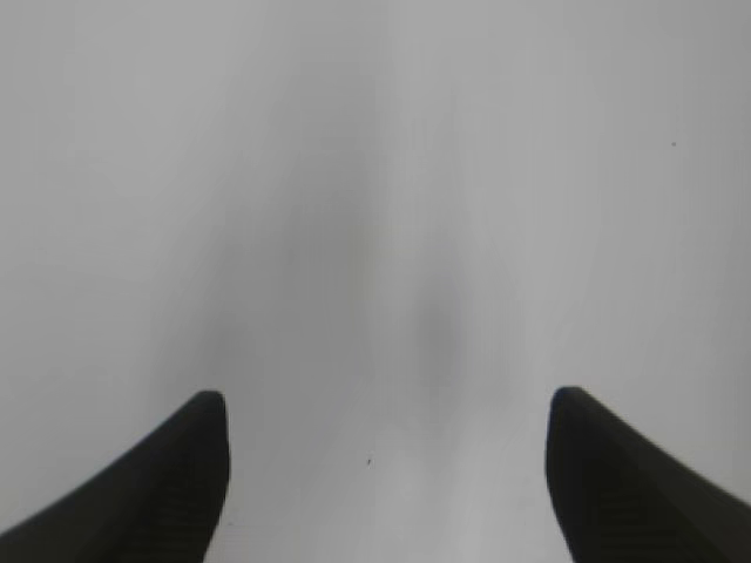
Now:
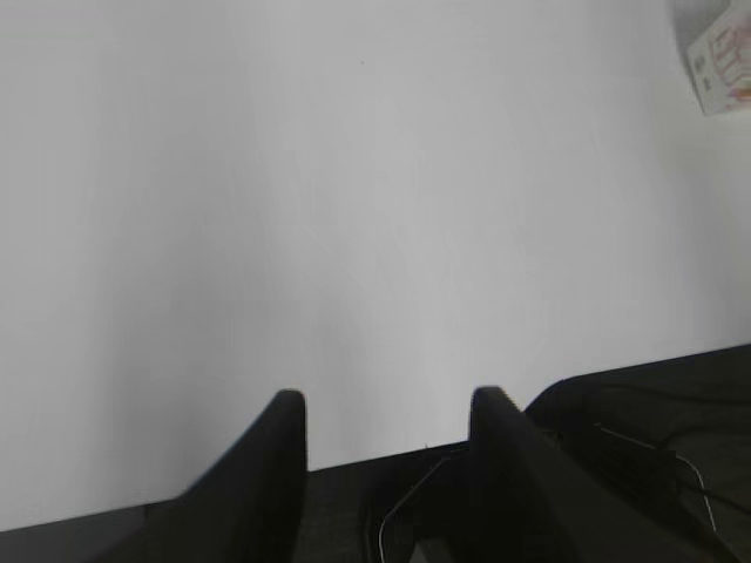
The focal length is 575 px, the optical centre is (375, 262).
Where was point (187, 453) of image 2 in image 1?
out of view
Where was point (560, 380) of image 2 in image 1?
out of view
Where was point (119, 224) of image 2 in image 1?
out of view
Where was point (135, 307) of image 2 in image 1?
out of view
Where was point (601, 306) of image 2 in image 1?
out of view
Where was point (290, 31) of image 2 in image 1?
[254, 353]
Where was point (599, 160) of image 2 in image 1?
out of view
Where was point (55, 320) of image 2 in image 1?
out of view
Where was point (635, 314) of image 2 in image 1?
out of view
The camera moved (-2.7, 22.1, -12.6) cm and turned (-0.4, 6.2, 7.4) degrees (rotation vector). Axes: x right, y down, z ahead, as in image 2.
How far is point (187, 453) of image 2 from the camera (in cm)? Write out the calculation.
In image 1: out of view, so can't triangulate
Depth by eye ≈ 35.0 cm
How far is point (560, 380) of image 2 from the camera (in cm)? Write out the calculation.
In image 1: out of view, so can't triangulate
Depth by eye ≈ 36.6 cm
